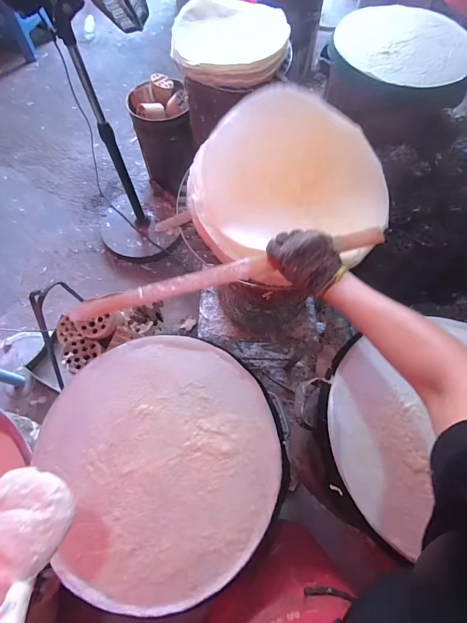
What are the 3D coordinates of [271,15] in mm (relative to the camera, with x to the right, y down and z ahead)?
(127, -995, 1076)

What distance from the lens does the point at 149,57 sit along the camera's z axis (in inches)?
86.75

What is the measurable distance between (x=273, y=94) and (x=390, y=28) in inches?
25.65

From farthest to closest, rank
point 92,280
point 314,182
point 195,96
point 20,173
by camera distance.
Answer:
point 20,173 > point 92,280 > point 195,96 > point 314,182

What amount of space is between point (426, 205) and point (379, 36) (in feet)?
1.72

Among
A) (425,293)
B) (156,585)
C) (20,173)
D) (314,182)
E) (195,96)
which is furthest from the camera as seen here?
(20,173)

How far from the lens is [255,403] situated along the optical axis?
547 mm

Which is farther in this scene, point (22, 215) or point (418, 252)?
point (22, 215)

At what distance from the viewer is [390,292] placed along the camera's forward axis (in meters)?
1.20

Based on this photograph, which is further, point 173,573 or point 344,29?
point 344,29

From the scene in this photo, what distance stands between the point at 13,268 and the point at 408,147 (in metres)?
1.74

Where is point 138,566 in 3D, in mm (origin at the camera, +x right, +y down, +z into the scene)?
(-131, 348, 471)

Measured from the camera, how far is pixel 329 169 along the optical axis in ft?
2.03

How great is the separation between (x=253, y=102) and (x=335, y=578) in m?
0.82

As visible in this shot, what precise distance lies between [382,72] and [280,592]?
1.15 meters

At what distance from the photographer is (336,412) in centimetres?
54.9

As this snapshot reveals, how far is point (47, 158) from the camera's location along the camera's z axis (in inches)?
72.89

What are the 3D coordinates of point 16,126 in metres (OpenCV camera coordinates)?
(-1.283, -1.098, 1.896)

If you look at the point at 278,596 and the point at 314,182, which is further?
the point at 314,182

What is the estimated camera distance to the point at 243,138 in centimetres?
63.6

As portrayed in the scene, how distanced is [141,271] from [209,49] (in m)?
0.91

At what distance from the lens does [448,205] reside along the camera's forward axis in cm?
113.8

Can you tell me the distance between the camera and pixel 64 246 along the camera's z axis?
164.2cm
